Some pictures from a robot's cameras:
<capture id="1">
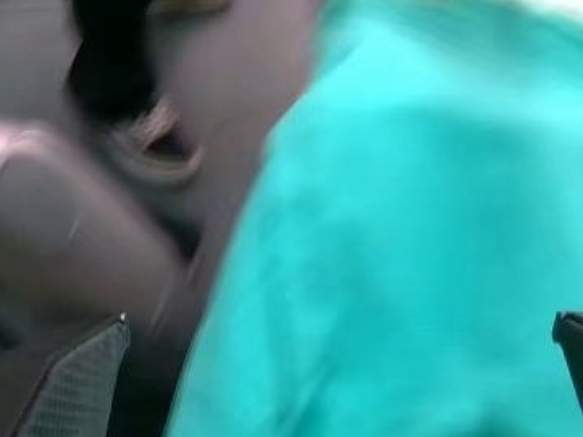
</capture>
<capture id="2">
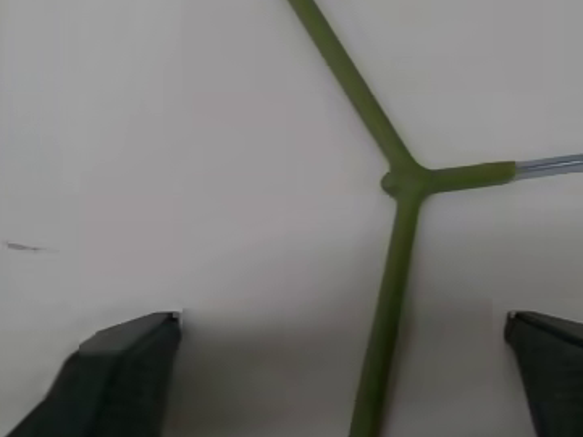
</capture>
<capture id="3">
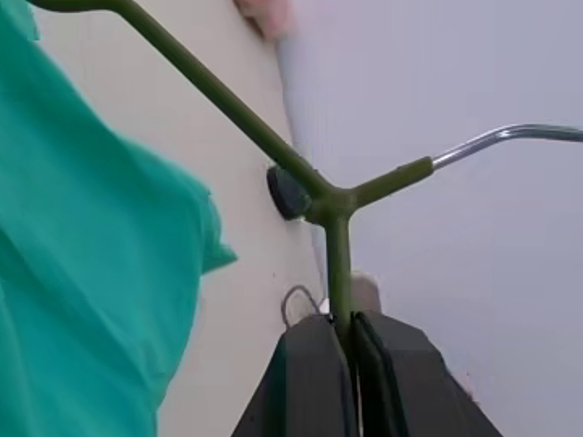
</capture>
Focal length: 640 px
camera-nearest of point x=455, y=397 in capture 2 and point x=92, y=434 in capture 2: Point x=92, y=434 in capture 2
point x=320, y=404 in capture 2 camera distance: 3.8in
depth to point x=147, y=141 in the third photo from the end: 38.3in
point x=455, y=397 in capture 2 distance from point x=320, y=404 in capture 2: 0.8in
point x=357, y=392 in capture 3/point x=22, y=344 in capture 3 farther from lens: Point x=22, y=344 in capture 3
